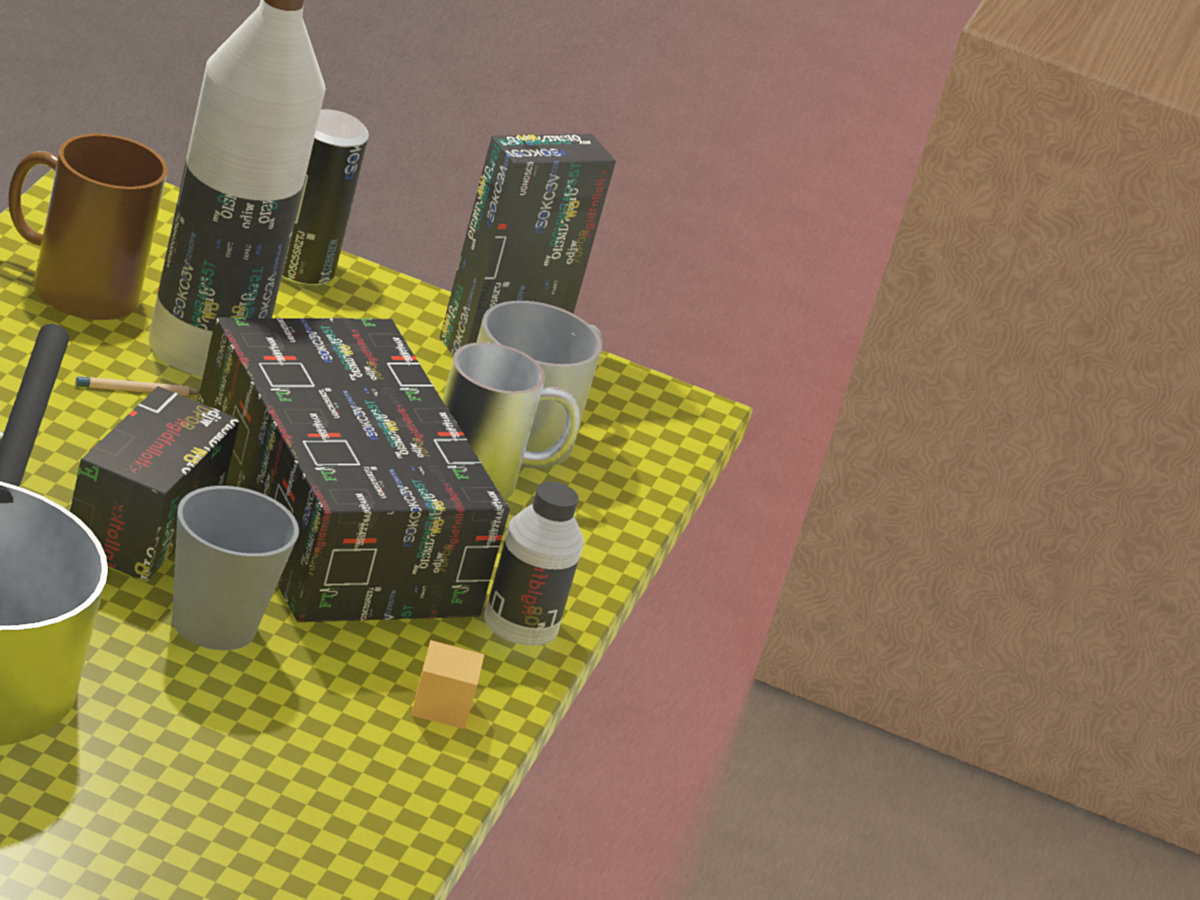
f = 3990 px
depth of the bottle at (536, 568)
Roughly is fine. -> 9 ft
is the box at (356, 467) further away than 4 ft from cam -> yep
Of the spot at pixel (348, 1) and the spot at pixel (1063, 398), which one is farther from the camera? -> the spot at pixel (348, 1)
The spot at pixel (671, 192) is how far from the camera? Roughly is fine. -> 17 ft
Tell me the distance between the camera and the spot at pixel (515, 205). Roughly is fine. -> 10 ft
